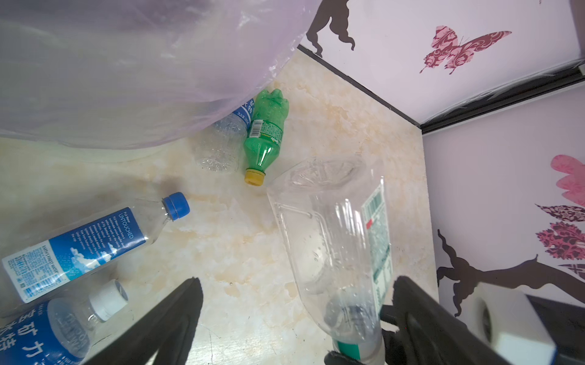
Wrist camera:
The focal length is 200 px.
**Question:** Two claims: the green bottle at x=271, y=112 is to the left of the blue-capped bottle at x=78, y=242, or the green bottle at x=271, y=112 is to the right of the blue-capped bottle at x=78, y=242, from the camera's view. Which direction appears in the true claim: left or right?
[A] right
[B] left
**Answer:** [A]

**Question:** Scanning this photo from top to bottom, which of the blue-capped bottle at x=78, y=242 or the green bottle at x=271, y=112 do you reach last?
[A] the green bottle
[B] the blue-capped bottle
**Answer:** [B]

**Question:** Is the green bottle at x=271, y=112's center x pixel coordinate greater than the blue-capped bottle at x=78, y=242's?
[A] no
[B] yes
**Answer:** [B]

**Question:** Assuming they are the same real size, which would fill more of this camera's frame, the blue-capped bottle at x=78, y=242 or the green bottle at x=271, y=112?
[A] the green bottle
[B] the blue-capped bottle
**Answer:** [B]

